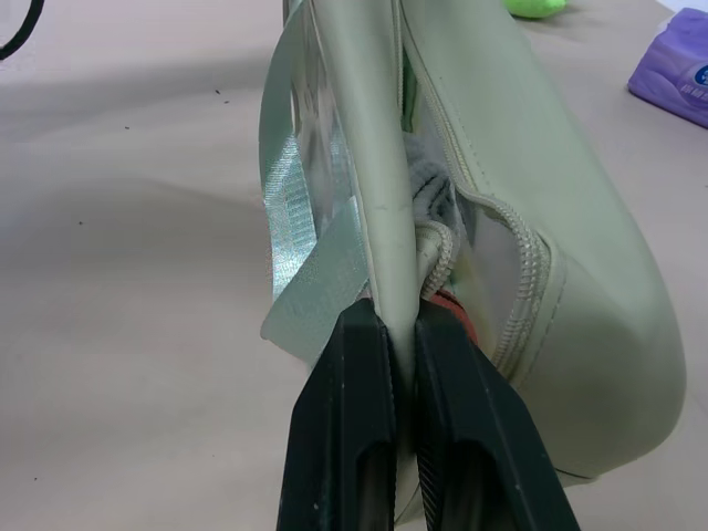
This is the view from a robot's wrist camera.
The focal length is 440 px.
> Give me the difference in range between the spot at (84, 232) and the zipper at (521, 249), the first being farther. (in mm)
Approx. 183 mm
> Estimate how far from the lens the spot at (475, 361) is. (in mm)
Approx. 70 mm
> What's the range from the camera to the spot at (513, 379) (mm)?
Approx. 88 mm
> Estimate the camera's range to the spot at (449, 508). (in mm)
Approx. 66 mm
